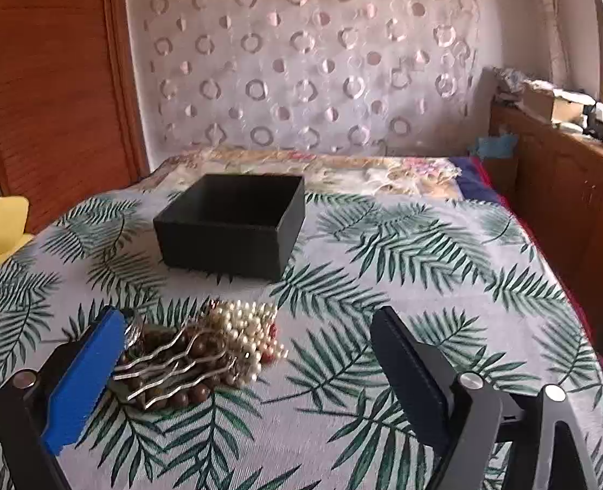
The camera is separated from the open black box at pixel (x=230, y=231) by 29 cm.
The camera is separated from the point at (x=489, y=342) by 23 cm.
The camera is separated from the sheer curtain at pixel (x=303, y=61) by 189 cm.
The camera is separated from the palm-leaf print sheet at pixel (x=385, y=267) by 32 cm.
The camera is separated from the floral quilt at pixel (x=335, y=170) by 137 cm.
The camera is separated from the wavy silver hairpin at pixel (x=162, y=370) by 20 cm.
